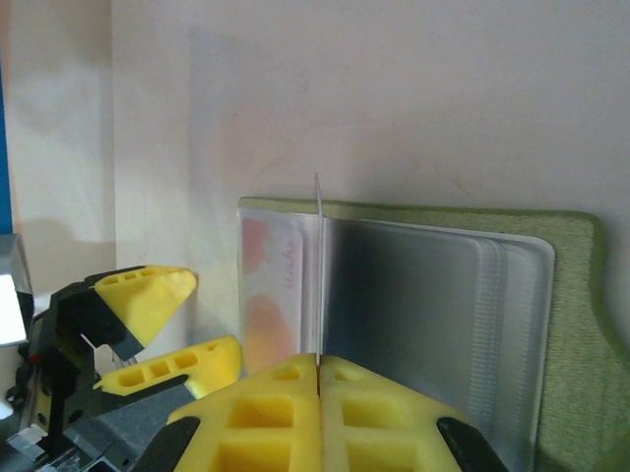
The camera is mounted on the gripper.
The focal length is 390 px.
depth at the card holder near 575,295:
0.08m
depth reading for the credit card near 320,256:
0.14m
depth reading for the spot at 221,199:
0.23m
the spot at 231,298 camera depth:
0.23m
nearest to cam (the spot at 478,41|the spot at 222,206):
the spot at 478,41
camera depth of the spot at 298,308:
0.16m
the spot at 133,391 depth:
0.16m
